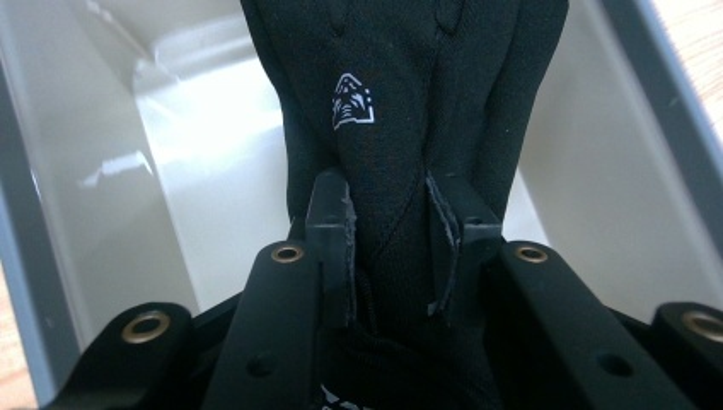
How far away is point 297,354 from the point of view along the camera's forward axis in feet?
0.170

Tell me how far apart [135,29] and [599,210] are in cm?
22.3

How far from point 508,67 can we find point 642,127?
0.215 feet

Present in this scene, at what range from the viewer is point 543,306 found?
60 mm

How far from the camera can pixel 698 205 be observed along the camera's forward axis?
0.121 metres

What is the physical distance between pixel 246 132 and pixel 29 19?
87 mm

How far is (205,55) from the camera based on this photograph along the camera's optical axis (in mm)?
190

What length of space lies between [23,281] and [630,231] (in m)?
0.204

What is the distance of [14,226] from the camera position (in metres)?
0.094

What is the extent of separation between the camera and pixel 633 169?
13.9 cm

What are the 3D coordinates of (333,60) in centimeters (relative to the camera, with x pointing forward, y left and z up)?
(9.7, 0.7, 3.8)

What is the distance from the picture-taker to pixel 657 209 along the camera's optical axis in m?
0.135

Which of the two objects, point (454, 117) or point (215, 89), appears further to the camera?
point (215, 89)

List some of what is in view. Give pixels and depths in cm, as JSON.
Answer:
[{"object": "black glove", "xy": [401, 103], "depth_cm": 9.3}]

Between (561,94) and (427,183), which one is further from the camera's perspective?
(561,94)

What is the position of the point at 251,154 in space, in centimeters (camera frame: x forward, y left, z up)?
(18.7, 5.6, 2.6)

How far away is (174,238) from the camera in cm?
17.4

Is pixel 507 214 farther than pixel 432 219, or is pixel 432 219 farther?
pixel 507 214
